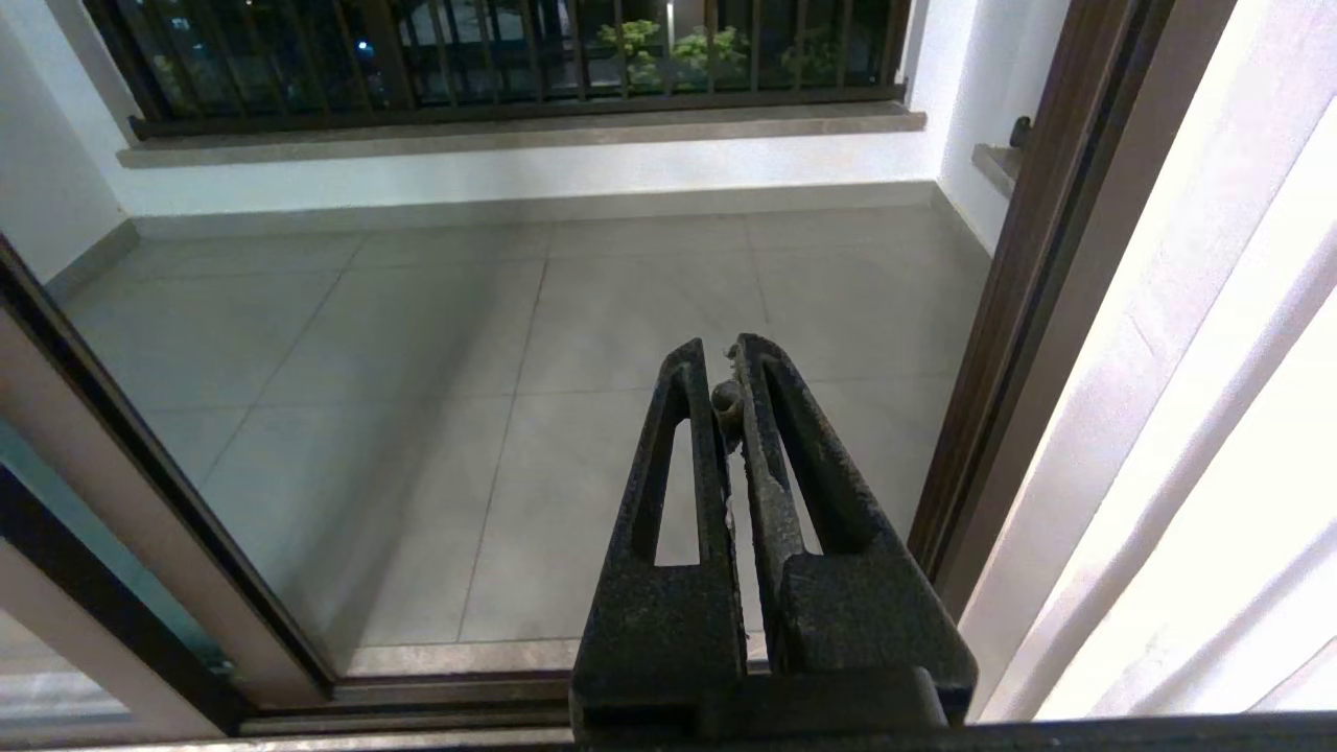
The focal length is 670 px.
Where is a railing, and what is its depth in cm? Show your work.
Location: (238, 66)
Edges: (119, 68), (896, 68)
Apparent size = 896 - 119 = 777 px
Physical size ~ 257.2 cm
Depth = focal length * physical size / apparent size = 670 * 257.2 / 777 = 221.8 cm
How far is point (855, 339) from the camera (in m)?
1.613
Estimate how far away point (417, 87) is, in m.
2.321
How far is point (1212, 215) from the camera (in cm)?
27.9
